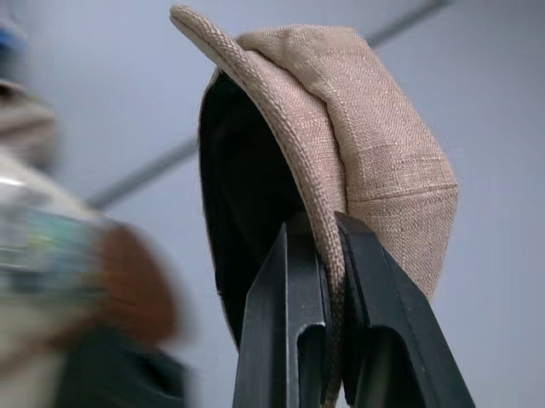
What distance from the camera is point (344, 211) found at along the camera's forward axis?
0.107 metres

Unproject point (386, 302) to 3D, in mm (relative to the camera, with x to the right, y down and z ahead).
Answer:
(22, 19, 63)

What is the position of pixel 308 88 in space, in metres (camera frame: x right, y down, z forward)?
(0.014, -0.040, 0.117)

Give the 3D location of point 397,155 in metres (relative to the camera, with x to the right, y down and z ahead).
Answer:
(0.040, -0.015, 0.104)

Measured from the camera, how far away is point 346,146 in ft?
0.350

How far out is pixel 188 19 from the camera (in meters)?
0.094

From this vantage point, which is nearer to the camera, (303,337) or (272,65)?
(303,337)

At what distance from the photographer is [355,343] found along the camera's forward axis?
0.209 ft

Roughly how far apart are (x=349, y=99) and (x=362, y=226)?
50mm

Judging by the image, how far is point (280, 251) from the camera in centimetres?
7.3

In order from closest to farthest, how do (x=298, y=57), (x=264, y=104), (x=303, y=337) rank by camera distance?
(x=303, y=337)
(x=264, y=104)
(x=298, y=57)

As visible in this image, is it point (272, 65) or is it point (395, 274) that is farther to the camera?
point (272, 65)

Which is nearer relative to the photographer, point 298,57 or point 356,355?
point 356,355

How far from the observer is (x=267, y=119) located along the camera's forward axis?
0.271ft

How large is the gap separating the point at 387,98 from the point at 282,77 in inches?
1.54

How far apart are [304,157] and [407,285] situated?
0.114 ft

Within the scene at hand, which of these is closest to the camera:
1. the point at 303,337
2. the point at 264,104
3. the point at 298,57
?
the point at 303,337

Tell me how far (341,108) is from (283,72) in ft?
0.090

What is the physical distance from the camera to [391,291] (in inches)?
2.57

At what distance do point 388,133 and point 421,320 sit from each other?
6.5 centimetres

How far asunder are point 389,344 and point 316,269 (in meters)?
0.019

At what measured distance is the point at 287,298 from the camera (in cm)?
6.2

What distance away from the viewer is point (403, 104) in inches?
4.91
